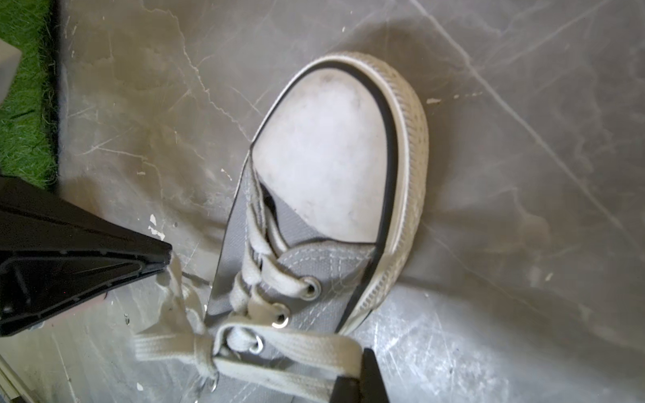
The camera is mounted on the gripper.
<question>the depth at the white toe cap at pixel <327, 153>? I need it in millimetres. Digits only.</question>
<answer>95</answer>
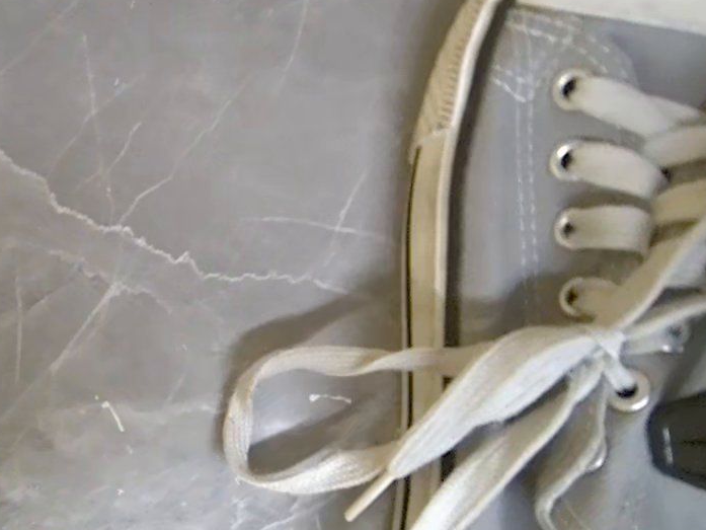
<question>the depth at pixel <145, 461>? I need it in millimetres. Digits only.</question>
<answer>172</answer>
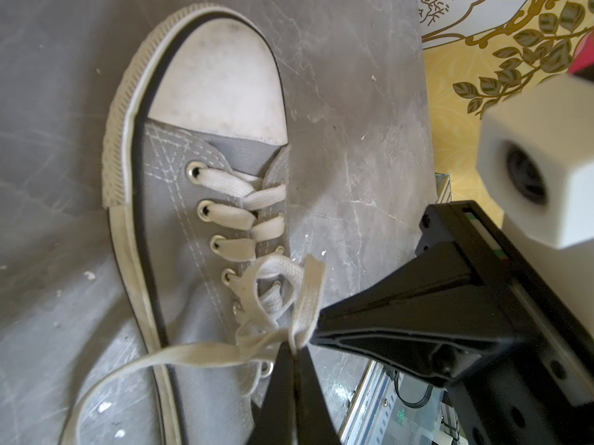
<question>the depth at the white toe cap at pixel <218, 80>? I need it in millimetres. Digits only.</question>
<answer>100</answer>
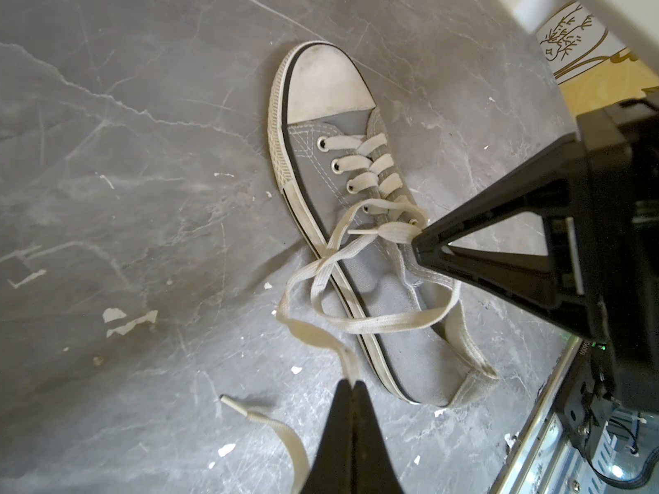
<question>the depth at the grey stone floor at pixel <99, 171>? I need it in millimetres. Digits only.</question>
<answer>163</answer>
